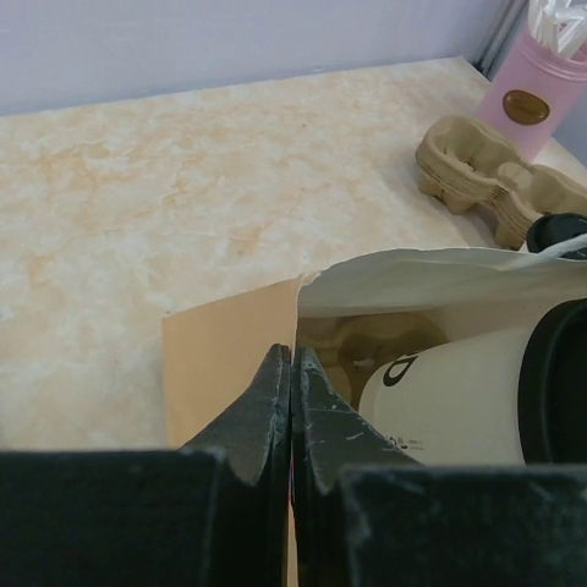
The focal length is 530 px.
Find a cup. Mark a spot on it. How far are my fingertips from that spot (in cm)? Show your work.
Where the fingertips would meet: pixel (292, 362), depth ≈ 14.9 cm
Cup: pixel (541, 80), depth ≈ 62.5 cm
Forward = object depth − fingertip depth = 62.5 − 14.9 = 47.6 cm
Right of the fingertips ≈ 29.7 cm
Down from the fingertips ≈ -27.4 cm
Distance = √(forward² + right² + down²) = √(47.6² + 29.7² + (-27.4)²) = 62.4 cm
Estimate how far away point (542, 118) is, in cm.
65.8
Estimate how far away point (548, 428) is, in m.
0.162
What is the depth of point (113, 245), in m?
0.501
